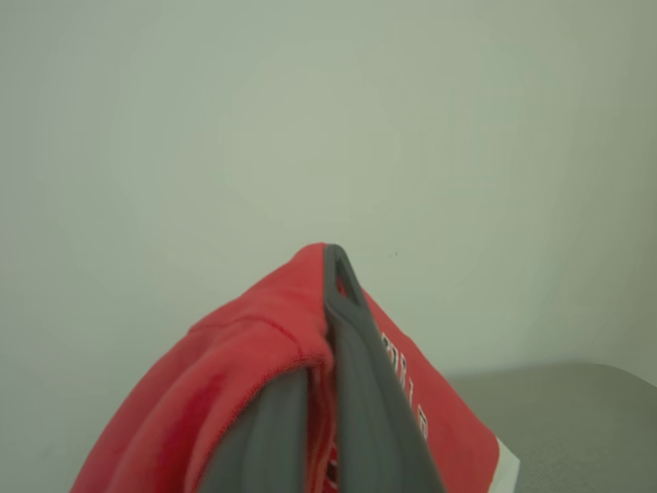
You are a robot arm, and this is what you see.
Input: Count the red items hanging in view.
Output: One
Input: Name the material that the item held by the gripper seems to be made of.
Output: Soft cloth
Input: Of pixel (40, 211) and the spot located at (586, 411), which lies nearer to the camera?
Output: pixel (40, 211)
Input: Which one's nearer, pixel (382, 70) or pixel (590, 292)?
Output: pixel (382, 70)
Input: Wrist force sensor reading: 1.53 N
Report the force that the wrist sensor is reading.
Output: The wrist sensor is reading a force of 1.53 N.
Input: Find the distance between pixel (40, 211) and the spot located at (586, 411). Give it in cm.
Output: 83.8
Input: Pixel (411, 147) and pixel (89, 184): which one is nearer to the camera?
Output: pixel (89, 184)
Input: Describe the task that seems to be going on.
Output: A gripper seems to be lifting or handling a piece of clothing.
